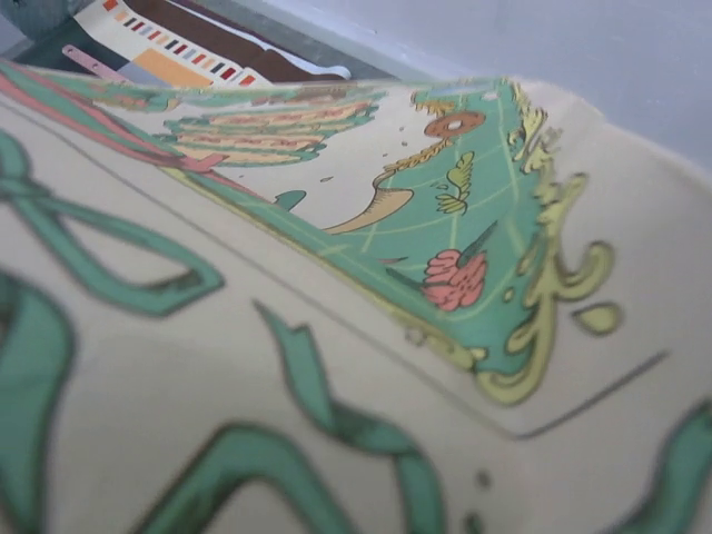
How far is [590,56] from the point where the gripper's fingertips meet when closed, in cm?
26.0

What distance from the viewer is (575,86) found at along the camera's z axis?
11.93 inches

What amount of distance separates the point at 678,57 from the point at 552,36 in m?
0.075

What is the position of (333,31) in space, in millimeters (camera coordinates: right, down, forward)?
(-20, -223, 407)

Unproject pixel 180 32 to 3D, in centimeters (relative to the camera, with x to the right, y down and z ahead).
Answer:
(-17.1, -23.3, 42.6)

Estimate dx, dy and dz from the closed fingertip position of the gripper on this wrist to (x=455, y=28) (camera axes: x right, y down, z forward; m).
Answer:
(0.081, -0.207, 0.185)

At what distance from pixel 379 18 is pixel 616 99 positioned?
0.207 meters

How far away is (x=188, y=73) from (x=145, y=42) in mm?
78

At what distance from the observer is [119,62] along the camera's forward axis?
412 mm

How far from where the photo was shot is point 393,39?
0.384 m

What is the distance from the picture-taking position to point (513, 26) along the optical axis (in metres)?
0.302

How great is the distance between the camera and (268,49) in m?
0.395

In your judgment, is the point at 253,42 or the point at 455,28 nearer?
the point at 455,28

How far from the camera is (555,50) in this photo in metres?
0.295

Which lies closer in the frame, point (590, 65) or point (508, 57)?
point (590, 65)

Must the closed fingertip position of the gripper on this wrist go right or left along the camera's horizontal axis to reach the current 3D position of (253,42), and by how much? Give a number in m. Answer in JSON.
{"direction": "left", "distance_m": 0.092}

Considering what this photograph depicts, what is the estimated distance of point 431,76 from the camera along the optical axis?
0.365 m

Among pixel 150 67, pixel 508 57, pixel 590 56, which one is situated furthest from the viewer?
pixel 150 67

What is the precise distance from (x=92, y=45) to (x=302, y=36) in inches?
8.39

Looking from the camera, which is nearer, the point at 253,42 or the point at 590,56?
the point at 590,56

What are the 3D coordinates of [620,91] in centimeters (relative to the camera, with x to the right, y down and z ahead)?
(17.7, -11.7, 28.5)

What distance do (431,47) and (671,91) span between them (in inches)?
7.10

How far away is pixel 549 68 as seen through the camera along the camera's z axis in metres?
0.307

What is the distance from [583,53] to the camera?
0.284 metres

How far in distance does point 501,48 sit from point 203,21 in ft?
0.966

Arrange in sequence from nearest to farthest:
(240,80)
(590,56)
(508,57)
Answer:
(590,56) < (508,57) < (240,80)
